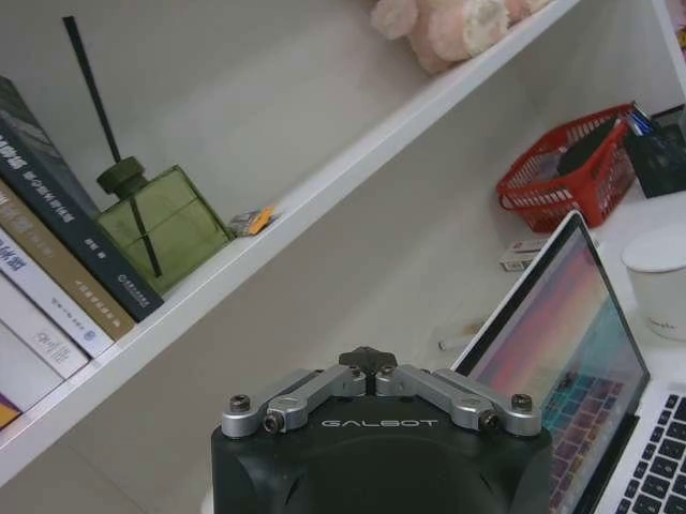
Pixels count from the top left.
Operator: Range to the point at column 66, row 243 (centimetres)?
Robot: 30.2 centimetres
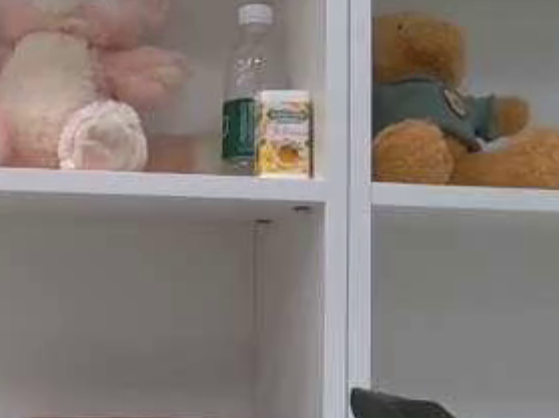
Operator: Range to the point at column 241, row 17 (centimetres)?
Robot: 75.5 centimetres
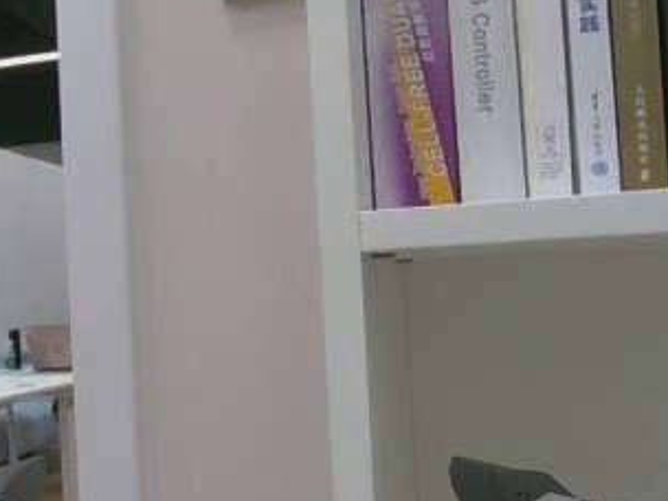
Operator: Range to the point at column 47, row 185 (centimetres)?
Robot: 576.6 centimetres
